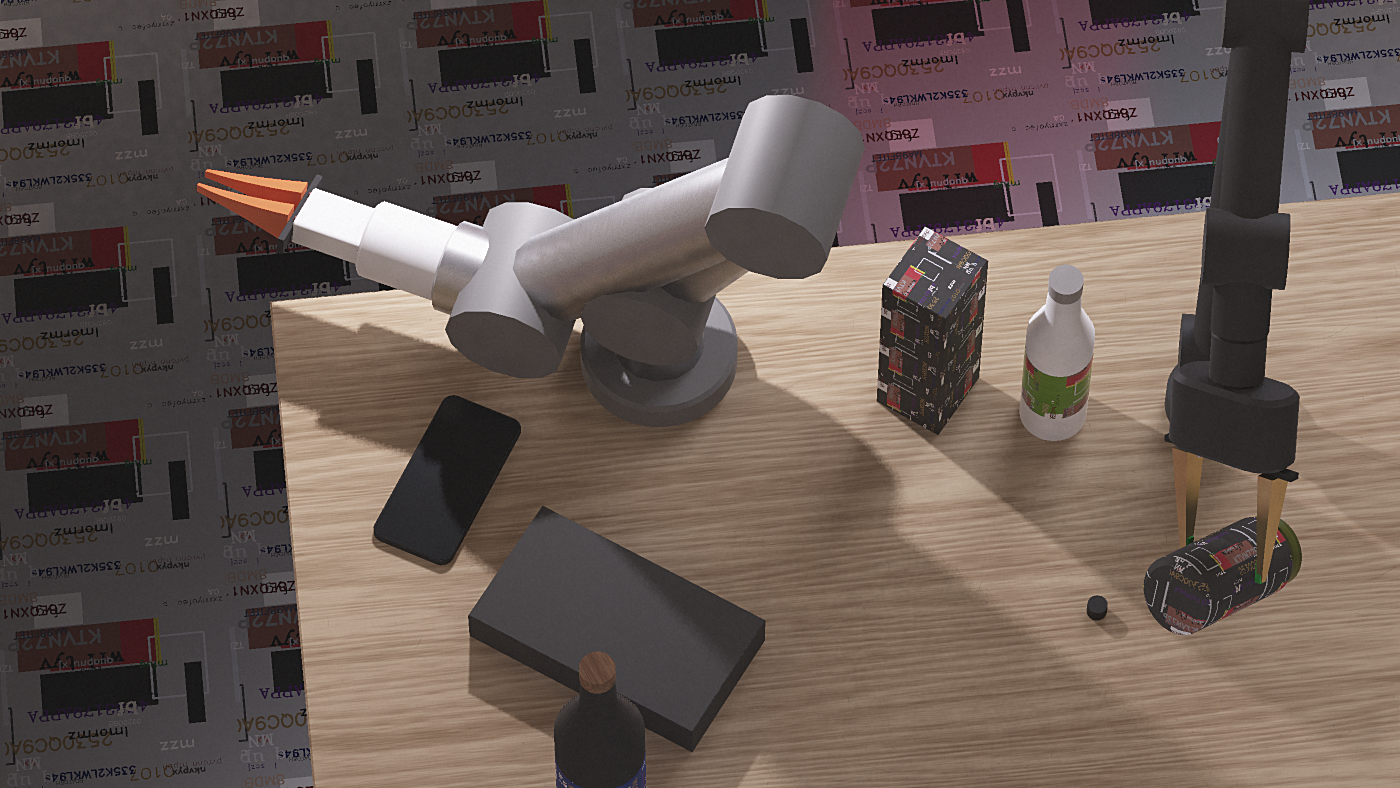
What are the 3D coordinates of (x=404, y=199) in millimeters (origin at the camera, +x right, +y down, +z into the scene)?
(-322, -212, 6672)

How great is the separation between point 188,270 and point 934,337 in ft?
4.98

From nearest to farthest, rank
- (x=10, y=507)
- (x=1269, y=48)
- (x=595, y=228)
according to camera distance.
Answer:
1. (x=1269, y=48)
2. (x=595, y=228)
3. (x=10, y=507)

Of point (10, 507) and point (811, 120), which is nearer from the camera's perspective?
point (811, 120)

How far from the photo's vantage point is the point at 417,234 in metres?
5.39

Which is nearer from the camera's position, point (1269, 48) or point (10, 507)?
point (1269, 48)

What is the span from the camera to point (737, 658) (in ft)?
17.39

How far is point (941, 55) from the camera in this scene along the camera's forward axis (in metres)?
6.76

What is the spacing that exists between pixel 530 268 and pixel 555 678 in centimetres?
35.8

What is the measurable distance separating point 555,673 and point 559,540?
0.395ft

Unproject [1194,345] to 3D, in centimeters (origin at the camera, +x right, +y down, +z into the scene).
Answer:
(43.2, -4.2, 535.2)

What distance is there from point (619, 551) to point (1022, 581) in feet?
1.17

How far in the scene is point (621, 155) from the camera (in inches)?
263.78

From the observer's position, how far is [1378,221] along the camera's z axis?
556.6 cm

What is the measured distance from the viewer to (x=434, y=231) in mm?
5398

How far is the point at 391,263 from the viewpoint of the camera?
539.6cm

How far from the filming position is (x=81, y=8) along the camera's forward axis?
679.5 centimetres
